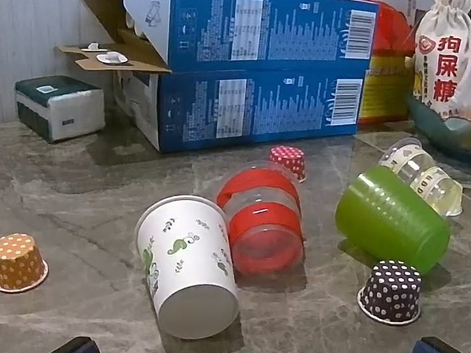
Along whichever side is longest, how long is the green plastic cup seen at <378, 214> (centimetres)?
10
What size is the white paper cup seen at <181, 235> along its longest edge (centimetres)?
10
Teleop here, how wide is the white paper cup seen at <181, 235> so I can set the jaws (centimetres)?
6
What's the minimum gripper opening that fits around the green plastic cup seen at <378, 214> (centimetres)?
6
Let me know the depth of the white drawstring pouch seen at <450, 60>. (in centimetres)
58
